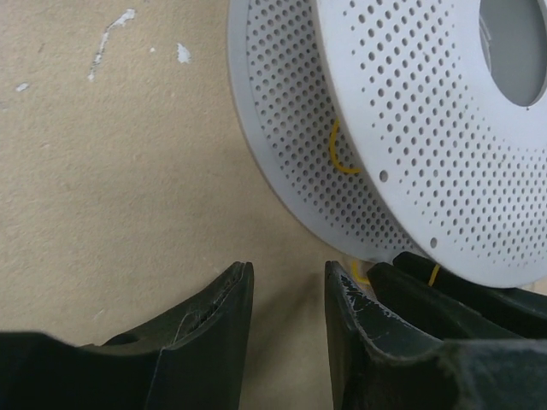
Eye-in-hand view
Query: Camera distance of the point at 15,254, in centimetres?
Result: The point at 15,254 lies at roughly 12.2cm from the camera.
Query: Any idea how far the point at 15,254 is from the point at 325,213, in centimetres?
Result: Measured in 3D, the distance from the point at 15,254 to the point at 325,213 is 11.7cm.
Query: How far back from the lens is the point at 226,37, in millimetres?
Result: The point at 226,37 has a depth from the camera of 152mm.
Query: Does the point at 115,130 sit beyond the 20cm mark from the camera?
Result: No
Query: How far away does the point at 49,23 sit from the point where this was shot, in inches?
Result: Along the camera's viewing axis, the point at 49,23 is 5.0in out.
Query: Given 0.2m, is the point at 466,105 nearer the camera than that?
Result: Yes
